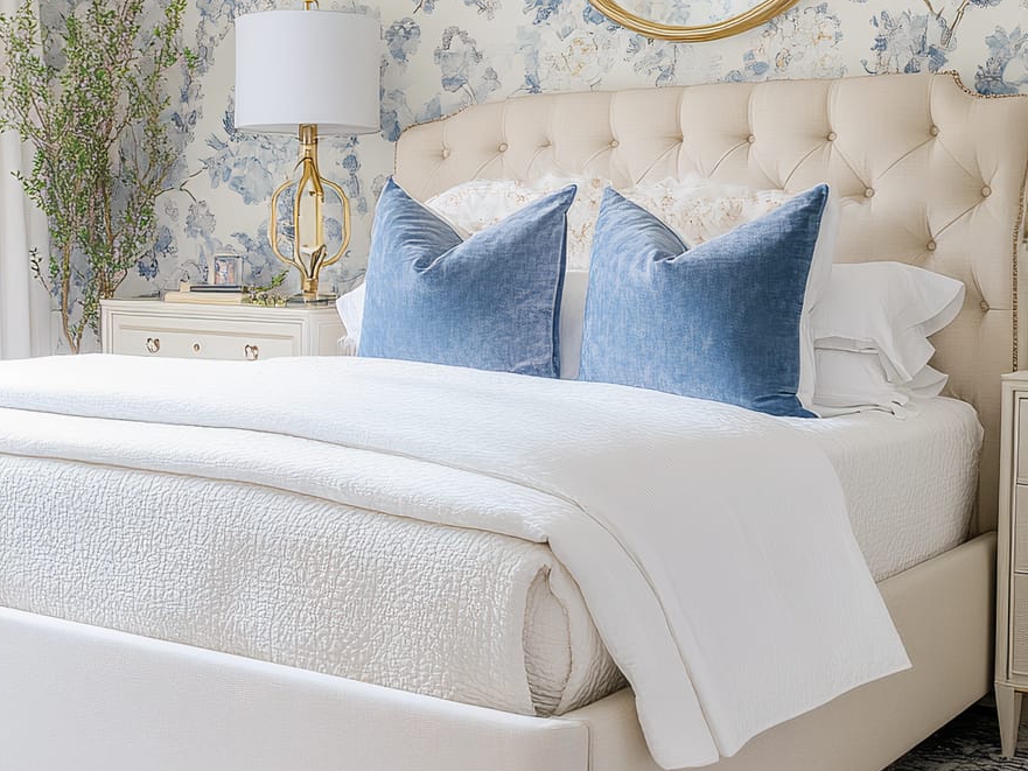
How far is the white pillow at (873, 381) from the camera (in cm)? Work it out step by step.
Edges: (815, 382), (946, 382)
Actual size ≈ 24.2 cm
Size in the image = 946 - 815 = 131 px
Focal length ≈ 1480 px
Distance from the camera = focal length * actual size / size in the image = 1480 * 24.2 / 131 = 273.4 cm
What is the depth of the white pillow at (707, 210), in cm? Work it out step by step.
Edges: (625, 195), (786, 199)
Actual size ≈ 34.3 cm
Size in the image = sqrt((786 - 625)^2 + (199 - 195)^2) = 161 px
Distance from the camera = focal length * actual size / size in the image = 1480 * 34.3 / 161 = 315.3 cm
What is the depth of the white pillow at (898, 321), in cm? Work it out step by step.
Edges: (832, 267), (958, 316)
Actual size ≈ 26.0 cm
Size in the image = sqrt((958 - 832)^2 + (316 - 267)^2) = 135 px
Distance from the camera = focal length * actual size / size in the image = 1480 * 26.0 / 135 = 285.0 cm
